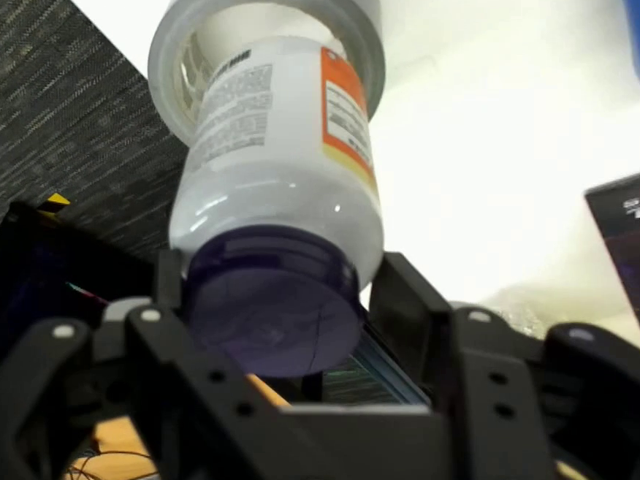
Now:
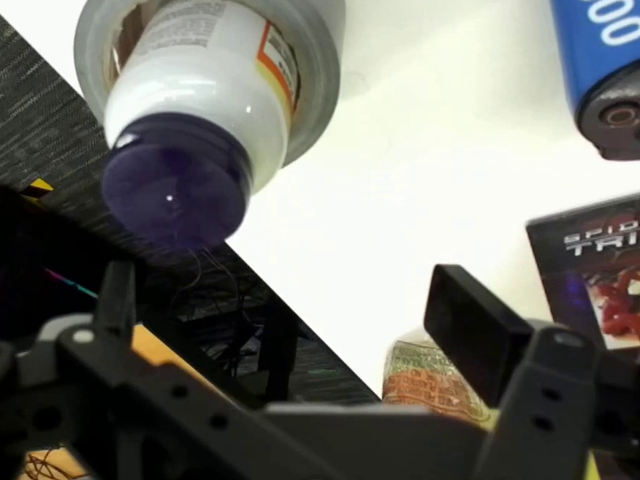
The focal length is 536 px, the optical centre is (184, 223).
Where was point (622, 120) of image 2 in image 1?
out of view
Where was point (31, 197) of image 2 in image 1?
[48, 212]
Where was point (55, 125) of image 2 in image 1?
[72, 139]
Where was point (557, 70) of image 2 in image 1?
[617, 45]
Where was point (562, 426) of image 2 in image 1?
on the gripper
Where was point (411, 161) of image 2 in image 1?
[476, 138]
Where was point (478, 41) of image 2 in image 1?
[544, 22]
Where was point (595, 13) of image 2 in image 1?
out of view
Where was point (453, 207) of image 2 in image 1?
[514, 181]
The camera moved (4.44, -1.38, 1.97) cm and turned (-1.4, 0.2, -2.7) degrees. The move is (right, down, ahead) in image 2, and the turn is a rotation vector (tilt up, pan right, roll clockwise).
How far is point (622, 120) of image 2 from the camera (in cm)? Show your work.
Match in image 1: out of view, so can't triangulate
Depth by eye: about 18.1 cm
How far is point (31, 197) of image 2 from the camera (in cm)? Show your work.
Match in image 1: (48, 212)
Lens distortion: small
Without the rotation = (48, 212) rotated by (1.4, -0.2, 2.7) degrees = (47, 192)
Shift in x = 47 - 31 = 16 px
Pixels from centre = 47 - 184 = -137 px
Depth = (focal length * move right - pixels from centre * move ahead) / shift = (536 * 4.44 - (-137) * 1.97) / 16 = (2379.84 - (-269.89)) / 16 = 2649.73 / 16 = 165.6 cm
